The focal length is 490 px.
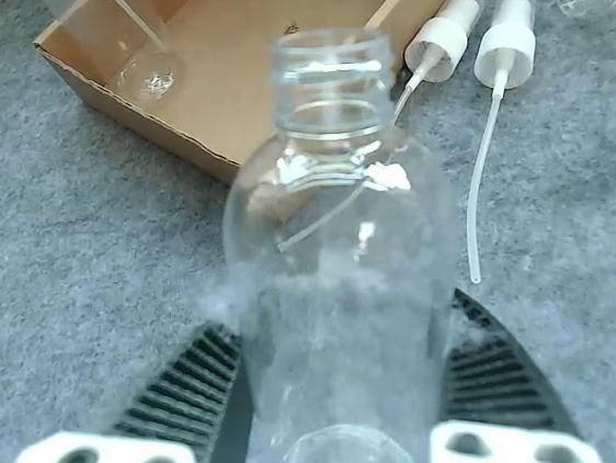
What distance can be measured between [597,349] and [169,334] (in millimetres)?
154

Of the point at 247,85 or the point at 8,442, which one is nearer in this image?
the point at 8,442

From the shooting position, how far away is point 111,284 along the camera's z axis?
216 millimetres

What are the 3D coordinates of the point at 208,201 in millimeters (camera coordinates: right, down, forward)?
(-45, -14, 225)

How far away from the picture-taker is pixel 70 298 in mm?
217

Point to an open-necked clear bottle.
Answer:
(337, 237)

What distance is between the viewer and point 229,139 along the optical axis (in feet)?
0.776

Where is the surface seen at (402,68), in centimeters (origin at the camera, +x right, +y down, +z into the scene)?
(4.4, -7.5, 23.0)

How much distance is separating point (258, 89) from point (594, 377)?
0.612 feet

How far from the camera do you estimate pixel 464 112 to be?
216mm

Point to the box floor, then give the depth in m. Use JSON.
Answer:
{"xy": [228, 72], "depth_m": 0.257}

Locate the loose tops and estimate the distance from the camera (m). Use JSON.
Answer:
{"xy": [447, 41], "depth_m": 0.211}

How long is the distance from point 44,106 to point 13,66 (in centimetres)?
5.1

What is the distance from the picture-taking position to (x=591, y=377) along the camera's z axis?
161 millimetres

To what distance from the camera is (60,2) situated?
0.214 meters

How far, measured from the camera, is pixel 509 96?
0.215 metres

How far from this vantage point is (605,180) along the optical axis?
0.620 ft

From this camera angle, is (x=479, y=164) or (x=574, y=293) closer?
(x=574, y=293)

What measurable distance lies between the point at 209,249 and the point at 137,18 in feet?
0.429

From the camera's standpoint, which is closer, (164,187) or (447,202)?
(447,202)
